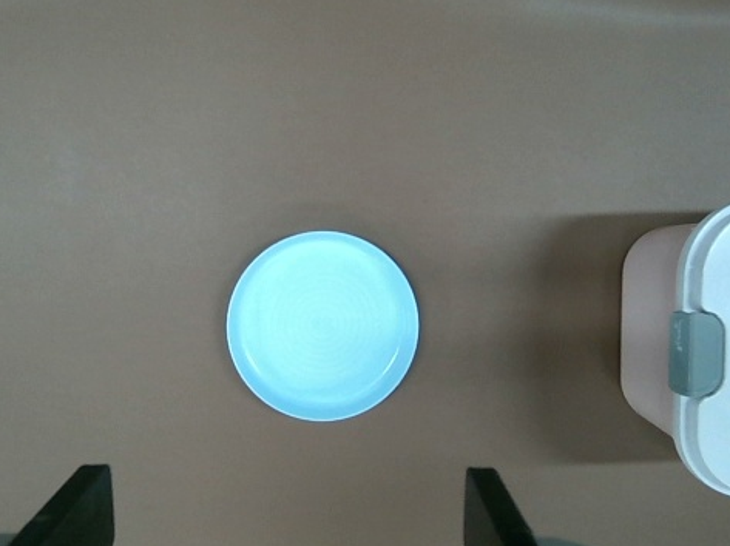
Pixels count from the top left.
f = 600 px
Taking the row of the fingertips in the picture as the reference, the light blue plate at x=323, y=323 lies above it.
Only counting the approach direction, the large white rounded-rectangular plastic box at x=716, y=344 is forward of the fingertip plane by 0.287 metres.
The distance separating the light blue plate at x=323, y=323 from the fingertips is 0.428 metres.
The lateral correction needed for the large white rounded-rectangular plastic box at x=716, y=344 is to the right.
